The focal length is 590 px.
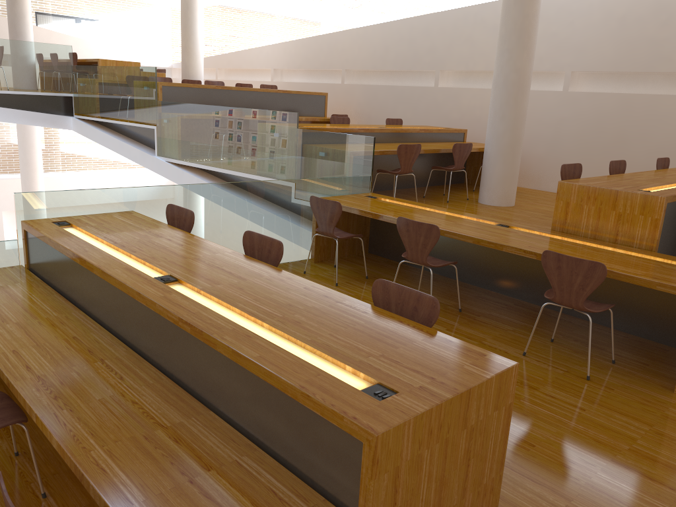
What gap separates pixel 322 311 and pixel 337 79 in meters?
9.61

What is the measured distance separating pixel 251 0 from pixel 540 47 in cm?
722

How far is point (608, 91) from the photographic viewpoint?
7.76m

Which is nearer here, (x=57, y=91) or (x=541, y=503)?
(x=541, y=503)

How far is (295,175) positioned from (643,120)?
4.43m

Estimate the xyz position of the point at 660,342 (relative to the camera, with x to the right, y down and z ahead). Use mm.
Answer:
(2201, 606, 3996)

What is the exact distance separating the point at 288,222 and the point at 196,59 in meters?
7.44

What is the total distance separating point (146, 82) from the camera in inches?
325

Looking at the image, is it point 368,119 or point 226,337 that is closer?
point 226,337

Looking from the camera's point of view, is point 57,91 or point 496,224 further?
point 57,91

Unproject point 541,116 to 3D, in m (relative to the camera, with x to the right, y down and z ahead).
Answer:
(2.87, -1.93, 8.26)

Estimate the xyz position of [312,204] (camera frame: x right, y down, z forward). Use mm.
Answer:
(-213, -406, 4905)

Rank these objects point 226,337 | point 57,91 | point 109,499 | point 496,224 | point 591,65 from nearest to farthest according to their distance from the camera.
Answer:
point 109,499 < point 226,337 < point 496,224 < point 591,65 < point 57,91

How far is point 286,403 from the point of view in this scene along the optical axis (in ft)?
6.31

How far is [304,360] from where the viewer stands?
2093mm

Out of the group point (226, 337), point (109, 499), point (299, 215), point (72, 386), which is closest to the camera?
point (109, 499)

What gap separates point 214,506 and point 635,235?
3.48m

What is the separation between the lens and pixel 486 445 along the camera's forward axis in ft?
6.86

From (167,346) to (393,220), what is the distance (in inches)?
99.0

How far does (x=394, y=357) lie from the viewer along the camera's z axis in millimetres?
2105

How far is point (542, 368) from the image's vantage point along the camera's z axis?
3501 mm

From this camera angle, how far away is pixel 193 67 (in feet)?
37.5

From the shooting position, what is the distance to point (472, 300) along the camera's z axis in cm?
467
